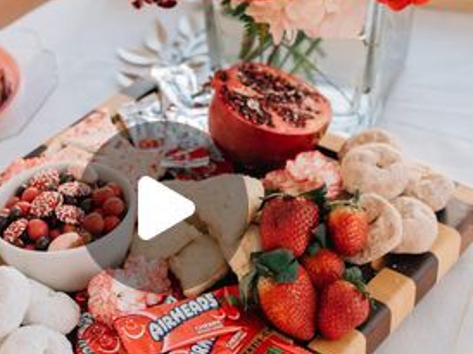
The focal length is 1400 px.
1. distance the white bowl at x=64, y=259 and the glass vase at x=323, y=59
approx. 313 mm
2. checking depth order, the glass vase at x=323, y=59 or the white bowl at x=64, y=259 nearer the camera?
the white bowl
